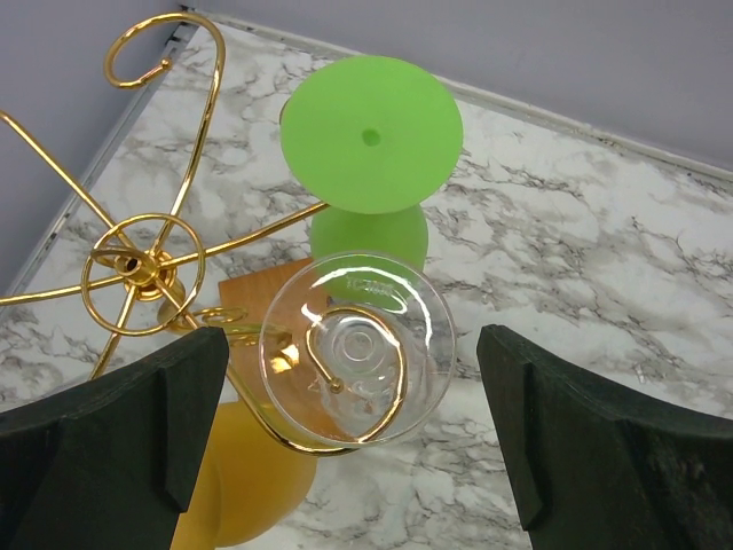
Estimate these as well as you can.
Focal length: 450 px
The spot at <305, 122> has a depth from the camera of 19 cm.
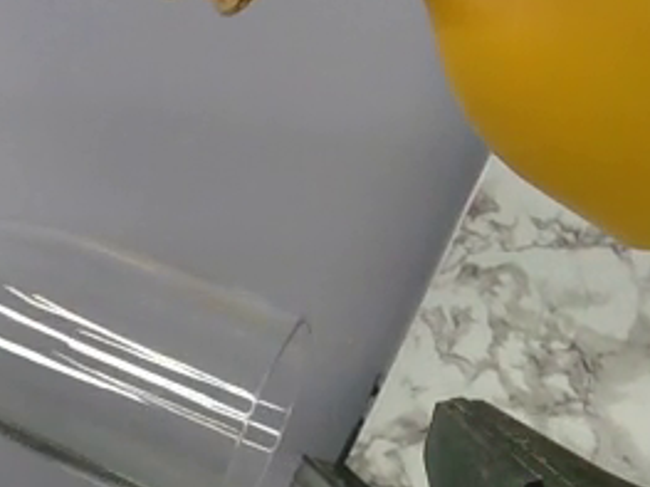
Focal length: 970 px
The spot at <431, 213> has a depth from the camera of 84 cm.
